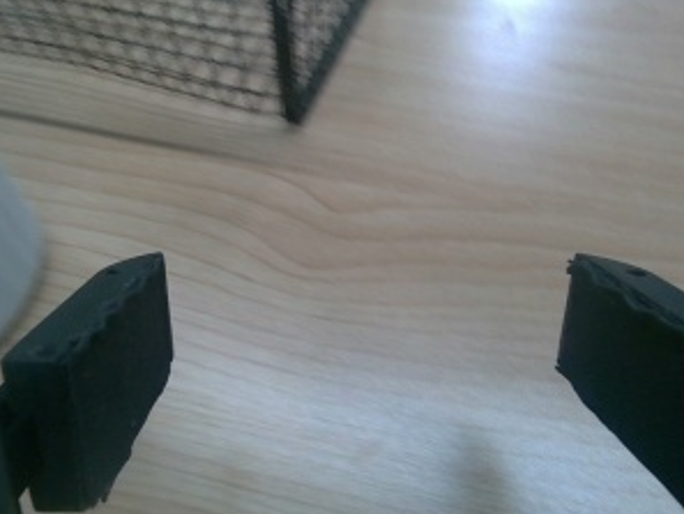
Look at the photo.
What distance separates the spot at (x=316, y=429) from the camera, in cm? Reply in plain English. By my estimate, the spot at (x=316, y=429) is 13.1 cm from the camera.
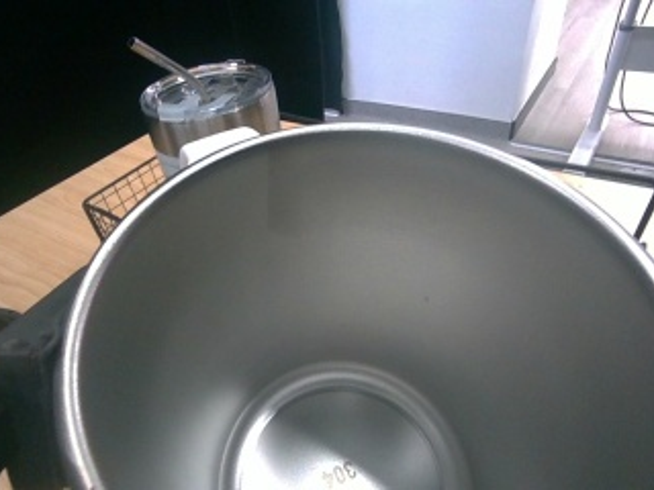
What distance separates the straw @ (x=160, y=56) from the camera, in cm? Reply in plain English. By my estimate, the straw @ (x=160, y=56) is 24.3 cm from the camera.
